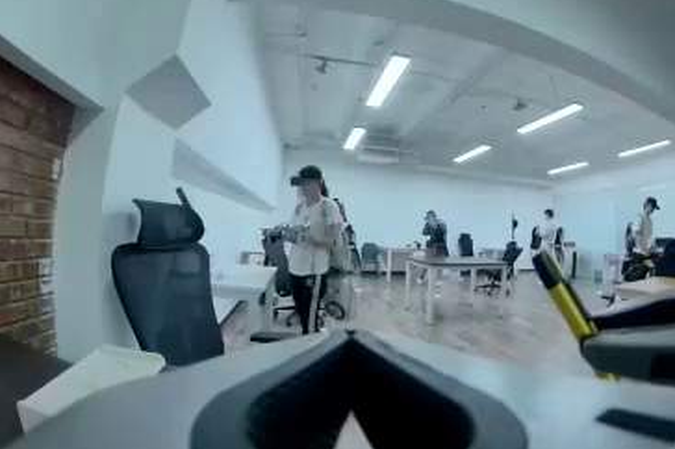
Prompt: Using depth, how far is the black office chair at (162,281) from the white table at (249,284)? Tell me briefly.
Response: Around 28.6 in, point to point.

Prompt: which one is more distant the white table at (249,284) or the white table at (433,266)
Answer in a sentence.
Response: The white table at (433,266), it's more distant.

